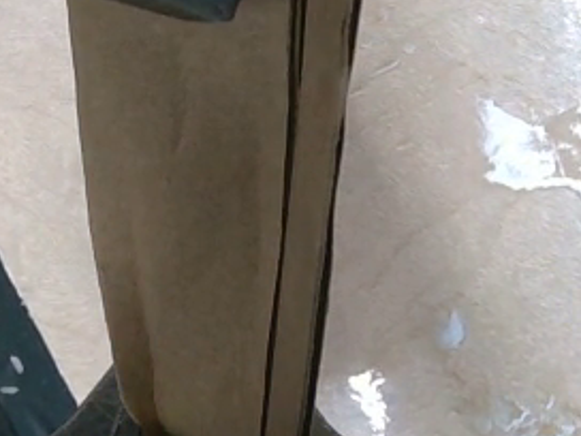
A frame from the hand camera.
estimated depth of the surface at (571, 90) (cm): 20.3
the surface at (368, 300) distance from viewpoint (cm): 22.1
sensor-to-surface at (50, 291) distance (cm): 23.7
depth of the surface at (520, 242) (cm): 21.1
the surface at (1, 174) z-depth (cm): 23.4
